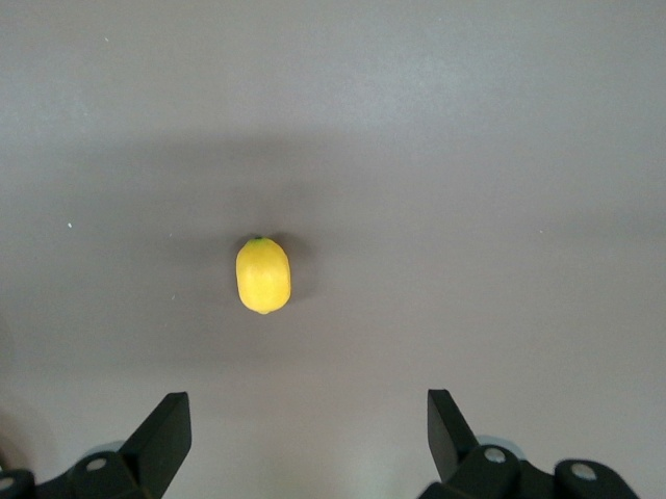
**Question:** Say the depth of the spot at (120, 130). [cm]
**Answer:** 44.5cm

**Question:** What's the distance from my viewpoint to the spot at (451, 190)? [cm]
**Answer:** 46.8cm

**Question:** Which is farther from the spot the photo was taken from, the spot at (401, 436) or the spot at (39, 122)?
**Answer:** The spot at (401, 436)

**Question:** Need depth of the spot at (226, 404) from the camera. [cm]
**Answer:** 55.9cm

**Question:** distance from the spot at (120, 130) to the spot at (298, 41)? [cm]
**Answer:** 22.0cm

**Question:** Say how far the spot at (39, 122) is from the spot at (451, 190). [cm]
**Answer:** 46.9cm

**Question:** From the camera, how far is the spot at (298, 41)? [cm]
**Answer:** 41.8cm

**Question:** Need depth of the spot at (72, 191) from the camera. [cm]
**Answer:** 46.5cm

